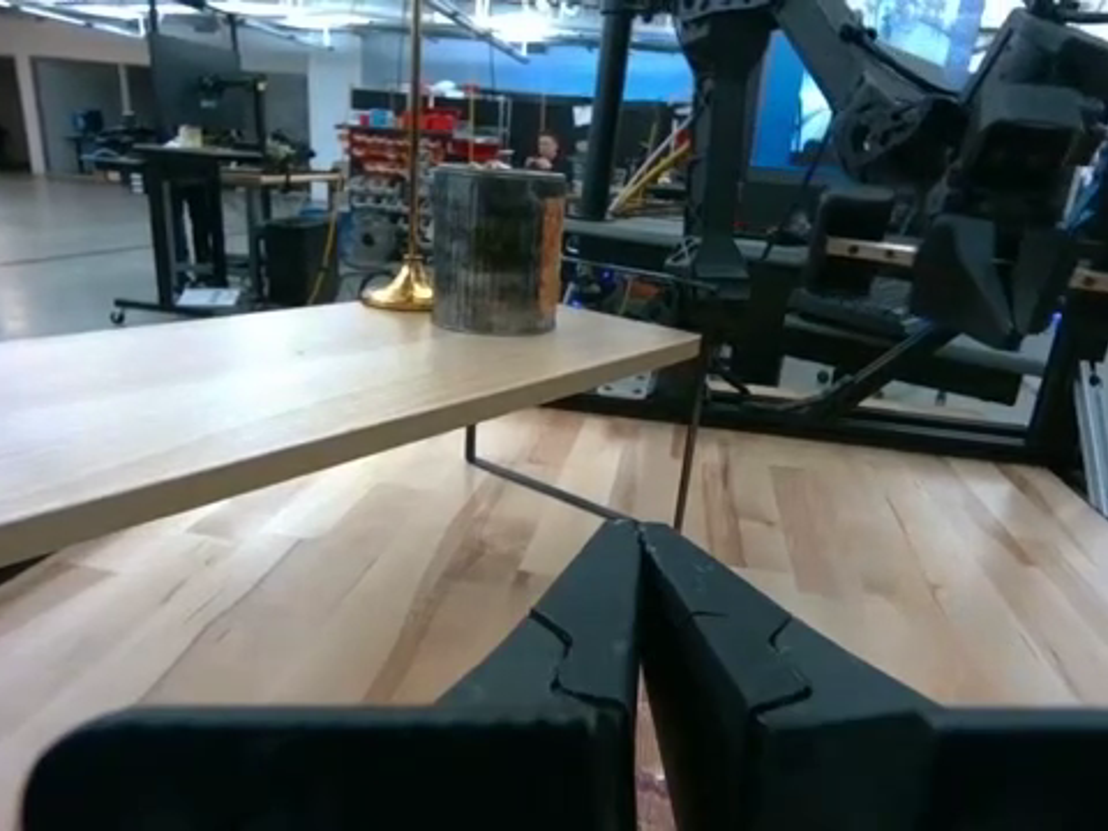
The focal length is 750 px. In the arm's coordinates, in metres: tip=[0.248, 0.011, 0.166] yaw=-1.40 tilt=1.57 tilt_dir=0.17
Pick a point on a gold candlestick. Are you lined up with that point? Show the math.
Gold candlestick: pixel (407, 296)
Spot straight below the gripper: below the image
Offset right in the image ≈ -0.107 m
Offset up in the image ≈ 0.345 m
Image right, in the arm's axes = (cos(yaw), sin(yaw)) = (cos(-1.40), sin(-1.40)) = (0.170, -0.985)
Image up, in the arm's axes = (-sin(yaw), cos(yaw)) = (0.985, 0.170)
Move = offset right × image right + offset up × image up = -0.107 × (0.170, -0.985) + 0.345 × (0.985, 0.170) = (0.322, 0.164) m
Target = tip + move = (0.248, 0.011) + (0.322, 0.164) = (0.570, 0.175) m
Length of the move = √(0.322² + 0.164²) = 0.361 m
Lined up (within 0.02 m)? 0.361 ≥ 0.02, so no
